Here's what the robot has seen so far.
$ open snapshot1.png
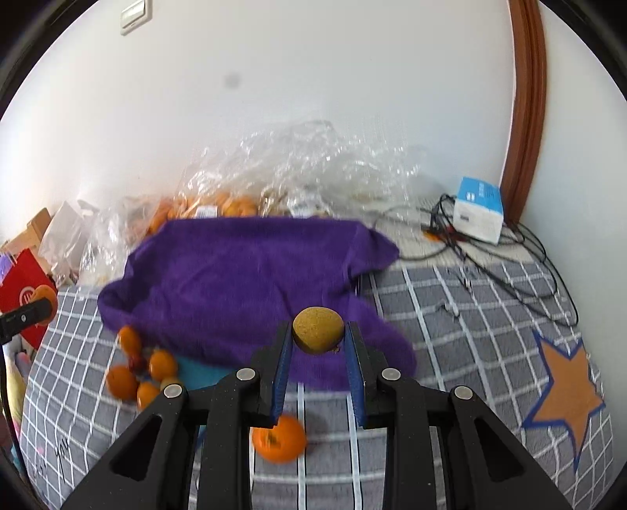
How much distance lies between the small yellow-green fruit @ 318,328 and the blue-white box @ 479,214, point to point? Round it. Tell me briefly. approx 34 centimeters
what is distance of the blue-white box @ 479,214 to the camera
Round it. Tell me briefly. Estimated at 31 centimeters.
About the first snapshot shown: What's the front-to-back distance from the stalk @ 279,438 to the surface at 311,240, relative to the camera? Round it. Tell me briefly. That's about 19 centimeters.
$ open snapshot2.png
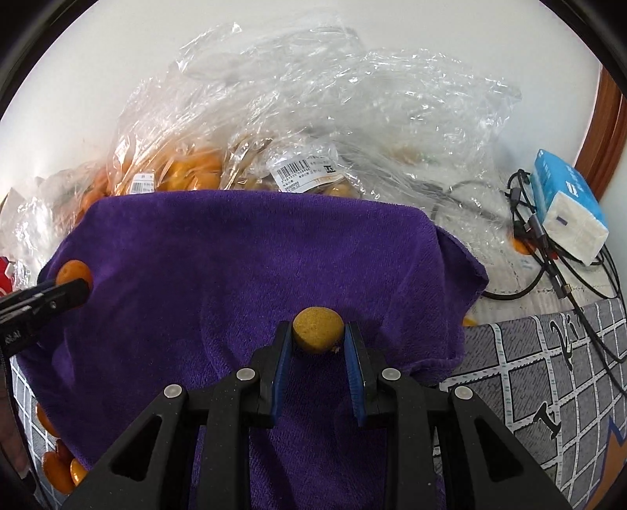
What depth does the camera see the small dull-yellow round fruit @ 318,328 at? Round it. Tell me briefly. About 11 centimeters from the camera.
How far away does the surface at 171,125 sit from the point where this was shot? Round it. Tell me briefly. It's roughly 20 centimeters from the lens.
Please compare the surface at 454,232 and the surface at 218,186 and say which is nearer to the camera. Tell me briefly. The surface at 454,232 is closest.
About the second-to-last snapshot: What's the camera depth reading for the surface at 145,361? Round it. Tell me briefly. It's about 20 centimeters away.
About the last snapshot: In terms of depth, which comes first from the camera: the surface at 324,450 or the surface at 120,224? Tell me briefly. The surface at 324,450, by the look of it.
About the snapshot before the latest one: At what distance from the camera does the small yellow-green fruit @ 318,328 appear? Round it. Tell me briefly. Depth: 11 centimeters.
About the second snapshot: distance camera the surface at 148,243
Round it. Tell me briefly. Around 17 centimeters.
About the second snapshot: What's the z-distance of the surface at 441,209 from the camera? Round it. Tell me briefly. That's 18 centimeters.
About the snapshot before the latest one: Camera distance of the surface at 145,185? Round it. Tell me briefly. I'd estimate 45 centimeters.
